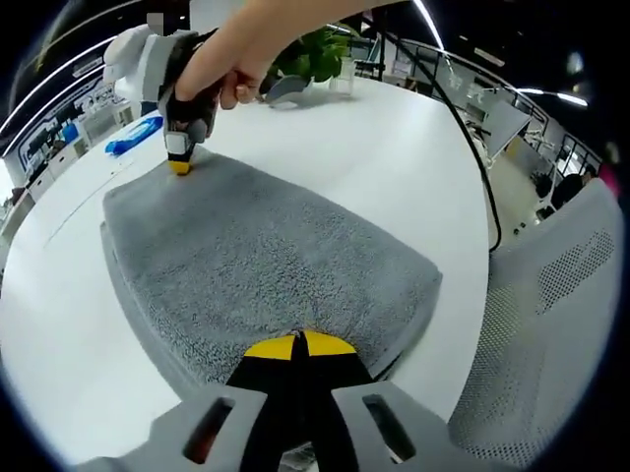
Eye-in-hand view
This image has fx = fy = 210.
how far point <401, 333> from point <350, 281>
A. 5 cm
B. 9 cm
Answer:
A
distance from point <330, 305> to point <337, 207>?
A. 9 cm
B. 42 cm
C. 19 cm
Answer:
A
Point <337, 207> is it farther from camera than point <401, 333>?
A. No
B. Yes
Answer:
B
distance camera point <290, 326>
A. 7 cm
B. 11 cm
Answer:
B
